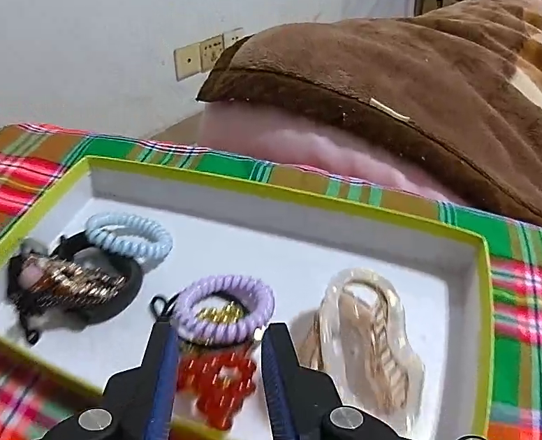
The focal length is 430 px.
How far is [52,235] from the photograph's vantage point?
0.269 m

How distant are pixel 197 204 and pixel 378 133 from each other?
0.177 metres

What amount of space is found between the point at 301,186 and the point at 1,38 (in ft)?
2.512

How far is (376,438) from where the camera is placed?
0.236ft

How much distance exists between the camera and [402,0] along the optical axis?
1.829m

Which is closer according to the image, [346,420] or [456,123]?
[346,420]

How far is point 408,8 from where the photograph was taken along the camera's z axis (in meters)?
1.911

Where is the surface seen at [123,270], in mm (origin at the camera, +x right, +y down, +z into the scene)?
(-83, 29, 234)

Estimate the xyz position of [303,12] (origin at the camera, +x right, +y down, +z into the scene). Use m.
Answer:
(0.129, -0.719, 1.373)

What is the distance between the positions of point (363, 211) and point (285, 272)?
2.32 inches

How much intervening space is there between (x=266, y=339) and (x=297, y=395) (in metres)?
0.027

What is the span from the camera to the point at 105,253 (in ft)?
0.803

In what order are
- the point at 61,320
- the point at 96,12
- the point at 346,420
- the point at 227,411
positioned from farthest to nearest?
the point at 96,12
the point at 61,320
the point at 227,411
the point at 346,420

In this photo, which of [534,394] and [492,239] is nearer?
[534,394]

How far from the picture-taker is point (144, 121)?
3.598 ft

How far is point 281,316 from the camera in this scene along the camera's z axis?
233 millimetres

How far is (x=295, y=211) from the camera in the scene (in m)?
0.267

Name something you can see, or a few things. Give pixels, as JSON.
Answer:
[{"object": "light blue coil band", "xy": [129, 236]}, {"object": "purple coil band", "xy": [225, 308]}]
